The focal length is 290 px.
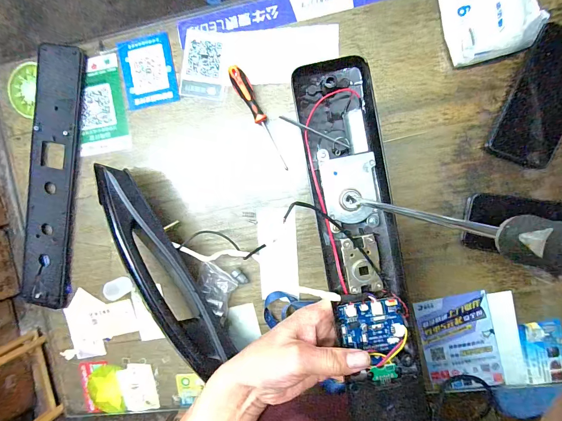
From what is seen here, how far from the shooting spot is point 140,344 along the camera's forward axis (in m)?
0.47

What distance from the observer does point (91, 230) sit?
474 millimetres

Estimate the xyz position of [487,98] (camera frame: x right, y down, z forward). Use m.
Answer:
(0.275, -0.149, 0.385)

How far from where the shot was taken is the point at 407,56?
39.6cm

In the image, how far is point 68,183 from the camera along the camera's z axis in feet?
1.54

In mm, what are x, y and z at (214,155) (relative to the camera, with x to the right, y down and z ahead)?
(-99, -83, 435)

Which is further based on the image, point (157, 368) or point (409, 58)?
point (157, 368)

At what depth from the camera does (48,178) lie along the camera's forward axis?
46.9cm

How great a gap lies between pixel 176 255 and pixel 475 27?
0.48m

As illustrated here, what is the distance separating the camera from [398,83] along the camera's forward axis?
15.53 inches

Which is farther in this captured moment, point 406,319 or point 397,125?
point 397,125

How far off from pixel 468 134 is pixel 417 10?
0.18 metres

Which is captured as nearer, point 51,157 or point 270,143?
point 270,143

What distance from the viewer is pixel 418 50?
1.295ft

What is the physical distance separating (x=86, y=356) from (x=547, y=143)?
0.75 m

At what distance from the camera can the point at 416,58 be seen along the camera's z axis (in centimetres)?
39.5

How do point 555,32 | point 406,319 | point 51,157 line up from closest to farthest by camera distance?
1. point 406,319
2. point 555,32
3. point 51,157

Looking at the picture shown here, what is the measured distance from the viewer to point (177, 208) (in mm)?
451

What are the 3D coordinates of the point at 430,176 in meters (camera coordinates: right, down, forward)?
(0.207, -0.048, 0.403)

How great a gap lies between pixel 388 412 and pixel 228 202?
316 millimetres

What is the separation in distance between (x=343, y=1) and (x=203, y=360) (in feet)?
1.72

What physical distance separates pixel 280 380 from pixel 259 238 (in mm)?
211

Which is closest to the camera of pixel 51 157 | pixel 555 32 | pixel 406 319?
pixel 406 319
